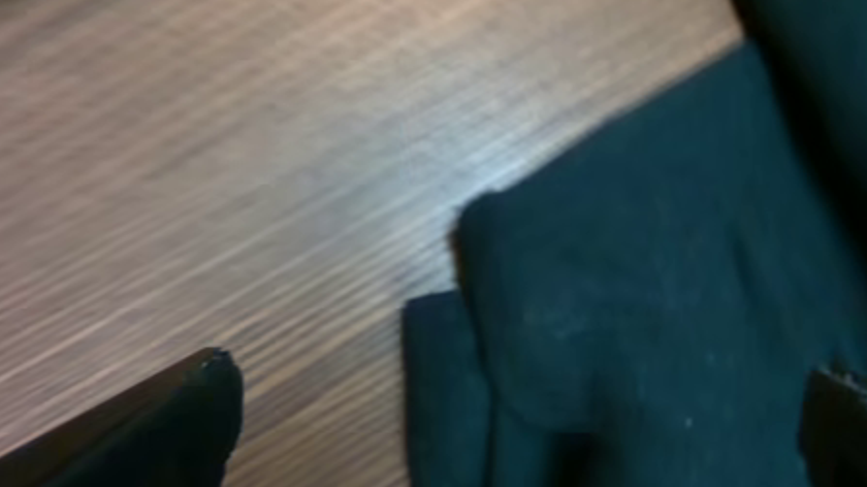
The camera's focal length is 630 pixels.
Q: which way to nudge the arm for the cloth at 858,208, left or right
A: right
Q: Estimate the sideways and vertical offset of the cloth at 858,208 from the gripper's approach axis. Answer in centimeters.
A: right: 12.5cm, down: 4.7cm
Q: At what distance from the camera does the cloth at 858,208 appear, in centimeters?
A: 23.5cm
